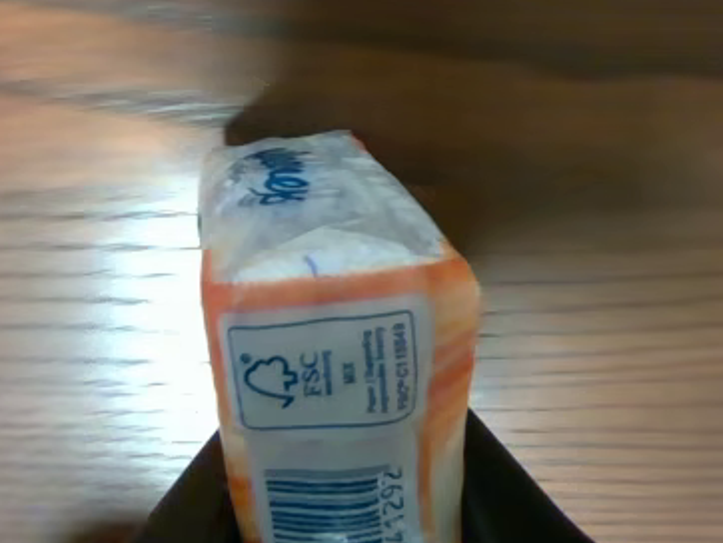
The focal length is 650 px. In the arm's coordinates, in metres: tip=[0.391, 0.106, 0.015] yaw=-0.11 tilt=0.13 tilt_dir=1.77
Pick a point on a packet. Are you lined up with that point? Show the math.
Packet: pixel (342, 304)
Going straight down, the gripper lands at: (339, 368)
Error right in the picture ~ 0.002 m
Error up in the picture ~ 0.036 m
Picture right, in the arm's axes = (cos(yaw), sin(yaw)) = (cos(-0.11), sin(-0.11)) = (0.994, -0.110)
Picture up, in the arm's axes = (-sin(yaw), cos(yaw)) = (0.110, 0.994)
Move = error right * picture right + error up * picture up = 0.002 * (0.994, -0.110) + 0.036 * (0.110, 0.994) = (0.006, 0.036) m
Goal = tip + move = (0.391, 0.106) + (0.006, 0.036) = (0.397, 0.142) m
Distance to move = sqrt(0.006**2 + 0.036**2) = 0.036 m
Lined up (within 0.02 m)? 0.036 >= 0.02, so no
